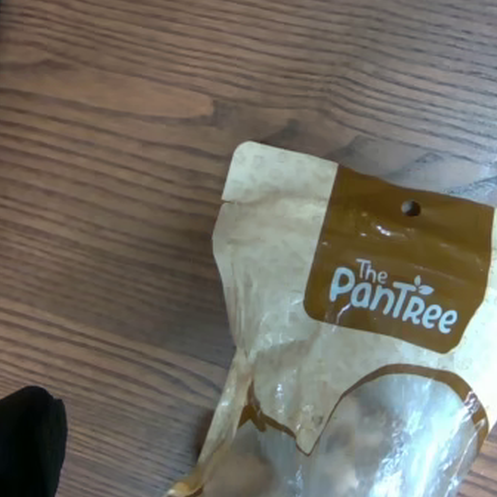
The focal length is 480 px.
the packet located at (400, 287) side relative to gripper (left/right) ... right
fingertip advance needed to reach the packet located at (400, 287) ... 87 millimetres
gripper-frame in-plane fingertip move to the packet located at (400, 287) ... right by 44 millimetres / down by 22 millimetres
